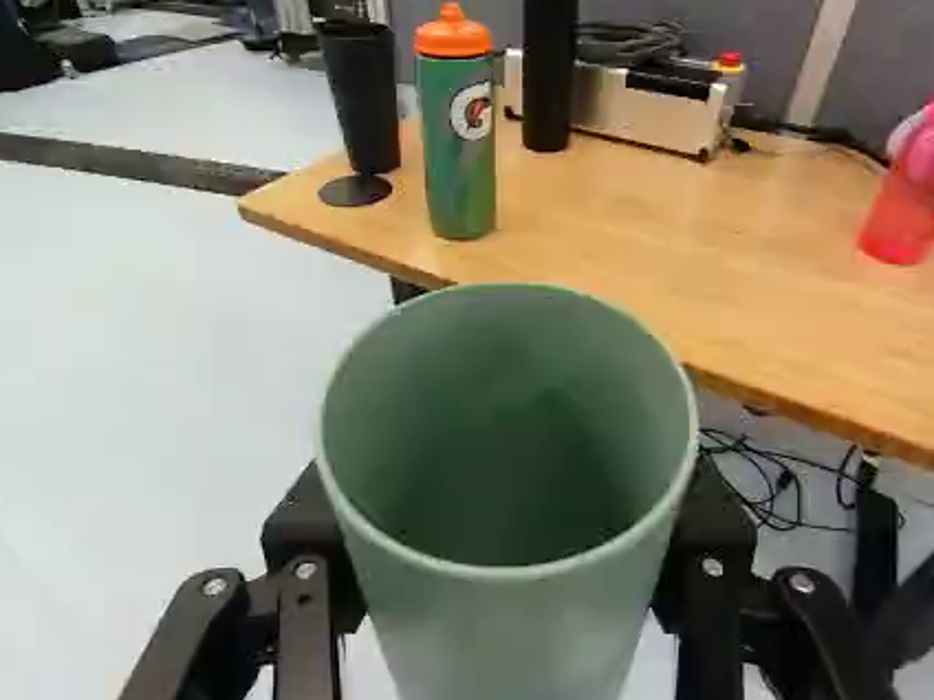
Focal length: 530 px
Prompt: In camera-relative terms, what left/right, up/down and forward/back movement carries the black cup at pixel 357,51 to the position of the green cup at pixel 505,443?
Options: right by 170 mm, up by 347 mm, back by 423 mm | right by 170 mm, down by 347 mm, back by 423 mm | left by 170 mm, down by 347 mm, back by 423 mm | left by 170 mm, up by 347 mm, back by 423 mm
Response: right by 170 mm, down by 347 mm, back by 423 mm

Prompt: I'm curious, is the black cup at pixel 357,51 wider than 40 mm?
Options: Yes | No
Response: Yes

